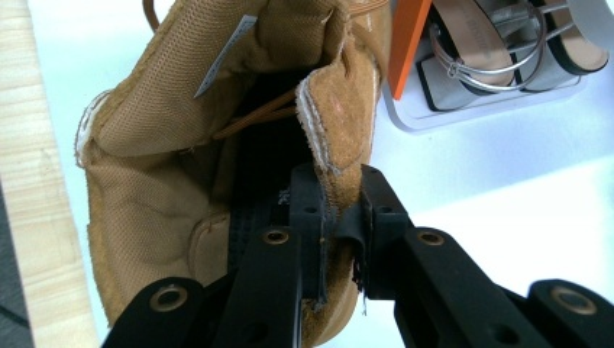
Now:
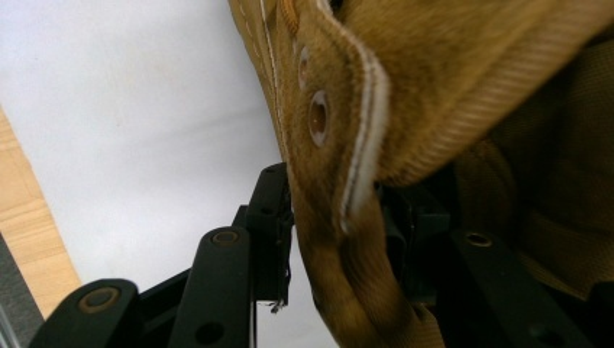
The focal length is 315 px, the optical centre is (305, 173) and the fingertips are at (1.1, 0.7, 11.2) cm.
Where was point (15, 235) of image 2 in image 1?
[38, 298]
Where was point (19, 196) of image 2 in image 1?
[51, 261]
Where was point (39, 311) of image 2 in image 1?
out of view
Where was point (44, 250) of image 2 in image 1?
[62, 312]
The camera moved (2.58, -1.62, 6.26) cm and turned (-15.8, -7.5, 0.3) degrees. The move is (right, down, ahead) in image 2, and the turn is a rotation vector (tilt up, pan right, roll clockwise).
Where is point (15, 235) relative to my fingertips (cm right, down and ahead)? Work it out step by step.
Match in image 1: (38, 298)
Lens distortion: small
With the camera's turn undone = (38, 298) rotated by (15.8, 7.5, -0.3) degrees = (116, 200)
Shift in x = 116 - 15 = 101 px
Pixels from centre = 116 - 305 = -189 px
Depth = (focal length · move right - pixels from centre · move ahead) / shift = (315 · 2.58 - (-189) · 6.26) / 101 = (812.7 - (-1183.14)) / 101 = 1995.84 / 101 = 19.8 cm
Right of the camera ≈ -18.5 cm
Down from the camera ≈ 3.9 cm
Offset = (right, down, depth) - fingertips = (-18.5, 3.9, 19.8) - (1.1, 0.7, 11.2) = (-19.6, 3.2, 8.6) cm
Is that point where the fingertips would close? no
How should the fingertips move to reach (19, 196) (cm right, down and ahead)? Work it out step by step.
Match in image 1: (51, 261)
Lens distortion: small
With the camera's turn undone = (51, 261) rotated by (15.8, 7.5, -0.3) degrees = (120, 169)
Shift in x = 120 - 19 = 101 px
Pixels from centre = 120 - 305 = -185 px
Depth = (focal length · move right - pixels from centre · move ahead) / shift = (315 · 2.58 - (-185) · 6.26) / 101 = (812.7 - (-1158.1)) / 101 = 1970.8 / 101 = 19.5 cm
Right of the camera ≈ -17.9 cm
Down from the camera ≈ 1.4 cm
Offset = (right, down, depth) - fingertips = (-17.9, 1.4, 19.5) - (1.1, 0.7, 11.2) = (-19.0, 0.7, 8.3) cm
Is that point where the fingertips would close? no
